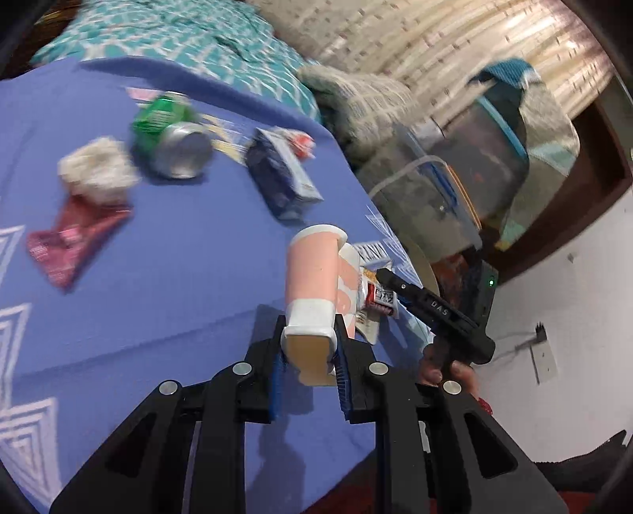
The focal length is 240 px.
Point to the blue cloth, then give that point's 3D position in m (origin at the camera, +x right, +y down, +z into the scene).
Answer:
(178,297), at (-0.095, 0.022, 0.156)

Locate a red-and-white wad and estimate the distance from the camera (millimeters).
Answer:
[301,140], 335 millimeters

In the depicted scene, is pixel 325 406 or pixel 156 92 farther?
pixel 156 92

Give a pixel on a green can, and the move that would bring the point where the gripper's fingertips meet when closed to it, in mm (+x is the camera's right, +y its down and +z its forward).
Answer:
(174, 135), offset (-115, -147, 31)

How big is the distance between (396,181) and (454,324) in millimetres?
585

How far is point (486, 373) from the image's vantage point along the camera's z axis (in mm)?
746

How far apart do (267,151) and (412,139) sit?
1.773ft

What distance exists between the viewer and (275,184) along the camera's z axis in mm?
268

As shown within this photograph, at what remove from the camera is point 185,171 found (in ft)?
0.65

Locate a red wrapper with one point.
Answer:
[67, 237]

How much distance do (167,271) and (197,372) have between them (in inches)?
3.00

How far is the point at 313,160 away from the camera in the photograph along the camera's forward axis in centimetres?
46.5

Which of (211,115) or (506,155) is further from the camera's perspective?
(506,155)

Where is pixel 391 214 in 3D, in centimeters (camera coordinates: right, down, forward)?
(26.0, -16.7, 74.8)

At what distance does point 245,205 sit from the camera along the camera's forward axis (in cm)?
25.6

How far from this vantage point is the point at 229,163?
0.918 ft

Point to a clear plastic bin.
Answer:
(475, 158)

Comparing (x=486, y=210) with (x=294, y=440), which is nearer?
(x=294, y=440)

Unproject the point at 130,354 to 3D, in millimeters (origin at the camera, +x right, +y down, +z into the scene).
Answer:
(-111, 54, 113)

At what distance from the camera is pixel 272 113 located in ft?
1.41

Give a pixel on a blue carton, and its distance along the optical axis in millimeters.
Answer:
[277, 178], 265 millimeters

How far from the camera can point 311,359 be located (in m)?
0.10

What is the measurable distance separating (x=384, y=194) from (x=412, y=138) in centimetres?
20.6
